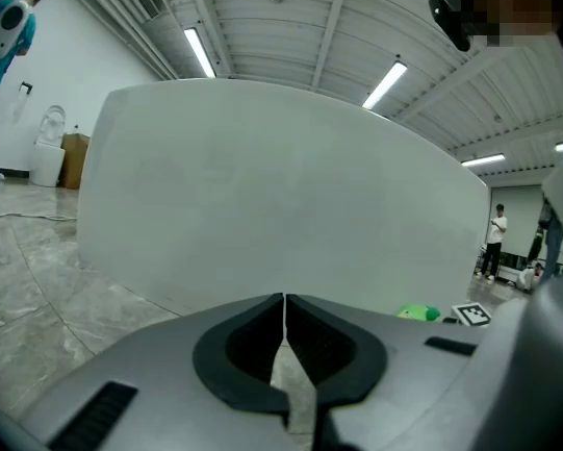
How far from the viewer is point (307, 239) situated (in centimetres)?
29.9

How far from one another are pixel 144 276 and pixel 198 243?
0.196 meters

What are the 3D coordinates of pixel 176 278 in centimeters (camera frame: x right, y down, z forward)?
(-23.8, 12.3, 31.1)

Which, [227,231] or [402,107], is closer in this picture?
[227,231]

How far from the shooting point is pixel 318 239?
299mm

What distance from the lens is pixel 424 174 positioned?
0.280 m

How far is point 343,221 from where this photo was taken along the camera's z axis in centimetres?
29.4

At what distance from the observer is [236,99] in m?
0.262

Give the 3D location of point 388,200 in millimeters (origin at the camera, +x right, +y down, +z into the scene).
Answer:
(224, -51, 288)

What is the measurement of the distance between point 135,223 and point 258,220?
0.994ft

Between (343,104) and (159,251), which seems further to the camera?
(159,251)

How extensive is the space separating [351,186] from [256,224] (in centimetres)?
19.8

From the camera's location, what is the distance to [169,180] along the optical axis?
28.3 centimetres

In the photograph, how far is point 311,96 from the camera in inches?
10.29

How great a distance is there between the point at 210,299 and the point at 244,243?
0.156 metres

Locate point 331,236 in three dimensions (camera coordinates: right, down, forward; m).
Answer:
(0.097, 0.023, 0.298)

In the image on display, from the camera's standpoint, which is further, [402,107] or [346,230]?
[402,107]

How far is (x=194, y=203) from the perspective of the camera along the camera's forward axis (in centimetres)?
29.0

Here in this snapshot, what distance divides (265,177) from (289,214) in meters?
0.082

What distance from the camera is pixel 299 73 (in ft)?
7.406

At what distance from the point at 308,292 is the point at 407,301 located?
0.893ft
